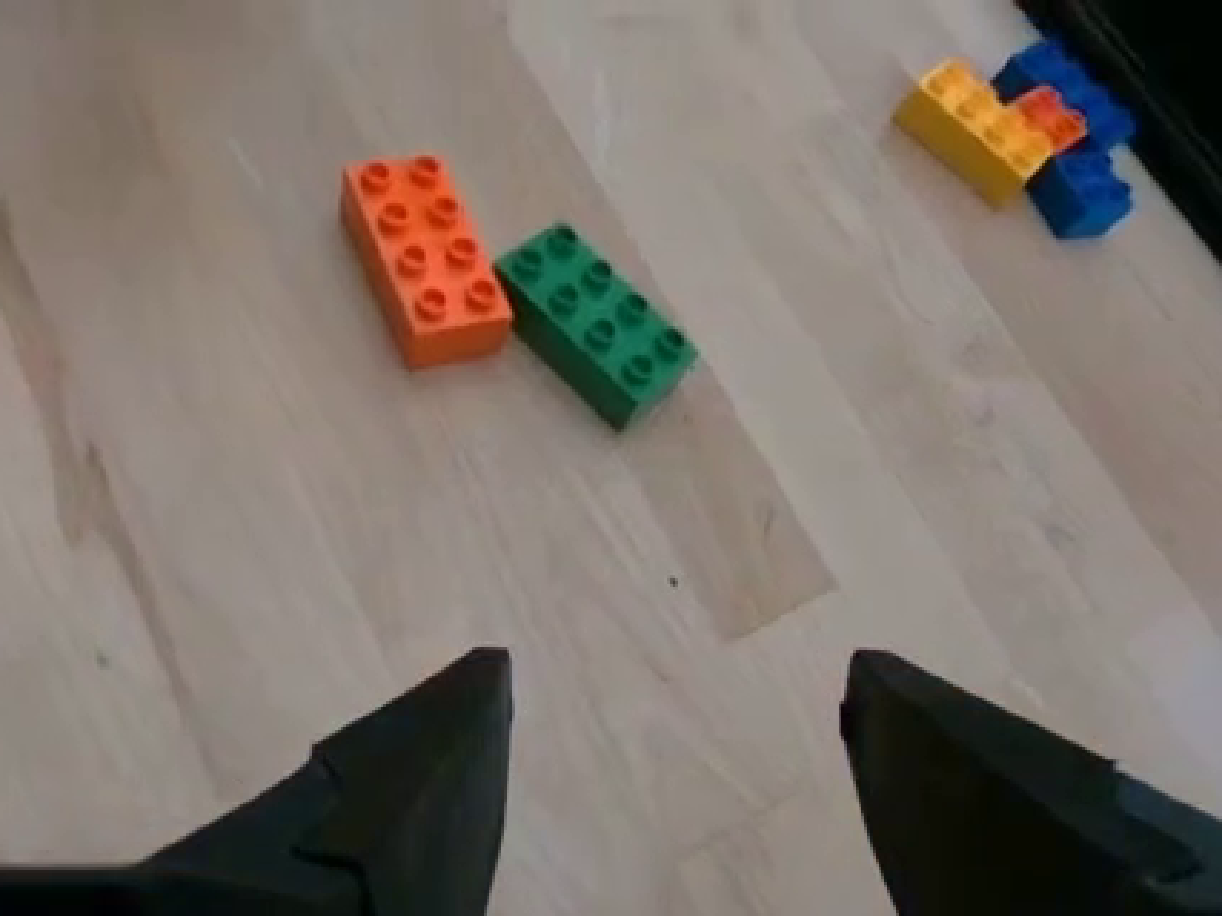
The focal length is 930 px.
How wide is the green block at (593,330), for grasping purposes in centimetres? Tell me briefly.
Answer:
Just about 3.5 cm.
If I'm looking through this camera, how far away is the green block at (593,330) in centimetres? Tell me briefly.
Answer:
About 28.2 cm.
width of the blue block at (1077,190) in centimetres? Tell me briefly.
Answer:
Just about 3.5 cm.
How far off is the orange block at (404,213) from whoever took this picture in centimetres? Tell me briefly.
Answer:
28.0 cm.
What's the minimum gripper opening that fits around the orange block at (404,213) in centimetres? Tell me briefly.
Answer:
My estimate is 3.5 cm.
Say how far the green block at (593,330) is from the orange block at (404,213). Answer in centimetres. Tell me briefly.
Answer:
About 6.7 cm apart.
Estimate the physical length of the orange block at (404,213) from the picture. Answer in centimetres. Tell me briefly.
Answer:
Roughly 6.6 cm at its longest.
